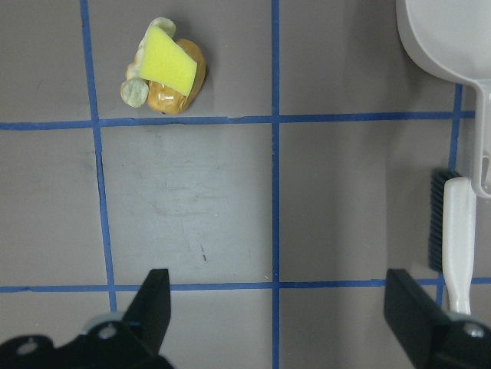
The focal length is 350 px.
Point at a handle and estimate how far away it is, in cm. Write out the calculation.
Pixel: (459, 196)
Opposite edges: (442, 244), (474, 245)
Span in the image = √((474 − 442)² + (245 − 244)²) = 32 px
Real span ≈ 4.0 cm
Distance from the camera = focal length × real span ÷ span in the image = 350 × 4.0 ÷ 32 = 43.8 cm
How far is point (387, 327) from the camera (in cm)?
50.8
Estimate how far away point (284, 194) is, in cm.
48.3
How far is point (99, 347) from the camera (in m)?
0.09
